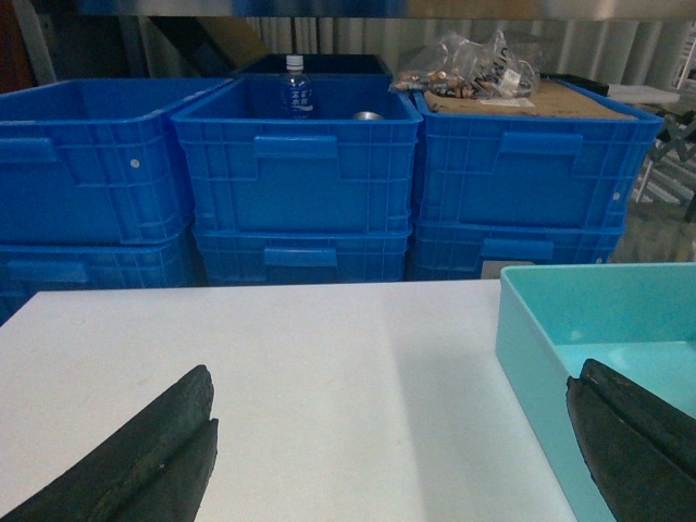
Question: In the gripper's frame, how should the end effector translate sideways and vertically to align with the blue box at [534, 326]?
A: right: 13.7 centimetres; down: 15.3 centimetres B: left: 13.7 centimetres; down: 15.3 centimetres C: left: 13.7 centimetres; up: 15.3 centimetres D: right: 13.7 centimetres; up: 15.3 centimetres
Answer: A: right: 13.7 centimetres; down: 15.3 centimetres

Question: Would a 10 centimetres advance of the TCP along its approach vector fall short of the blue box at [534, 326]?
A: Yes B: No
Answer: A: Yes

